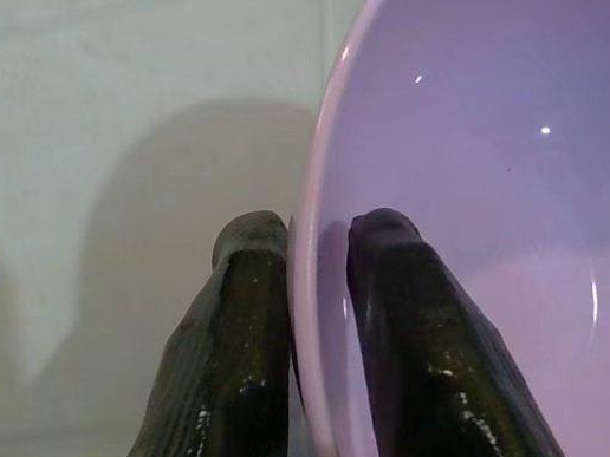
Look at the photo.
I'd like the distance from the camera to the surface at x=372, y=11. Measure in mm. ~76 mm
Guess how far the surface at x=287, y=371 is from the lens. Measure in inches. ~2.5 in
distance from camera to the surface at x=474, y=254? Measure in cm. ~12.8 cm
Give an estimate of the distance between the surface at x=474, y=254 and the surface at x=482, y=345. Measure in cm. ~7.0 cm
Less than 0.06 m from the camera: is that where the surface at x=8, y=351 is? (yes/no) No
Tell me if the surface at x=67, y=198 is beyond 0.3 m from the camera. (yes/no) No
